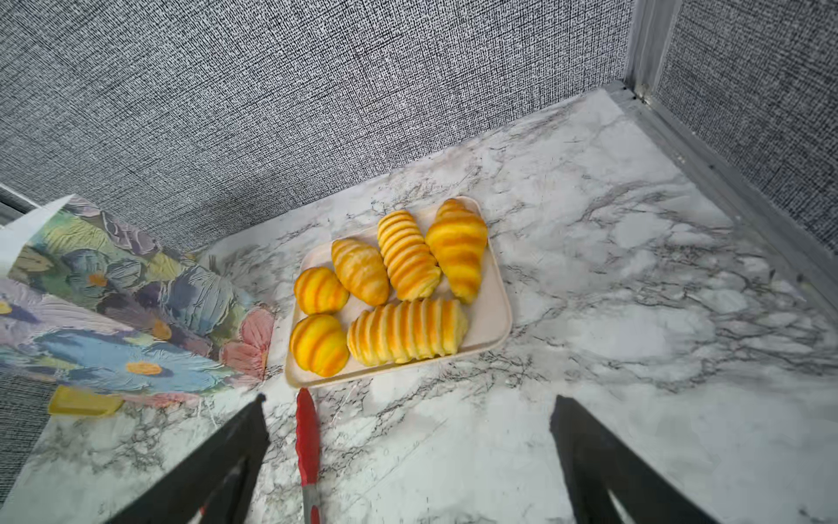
Looking at this picture, how long is the pastry at x=356, y=259?
Roughly 10.0 cm at its longest.
How wide is the pastry at x=356, y=259 from the gripper's point of view?
I'd put it at 6.7 cm.
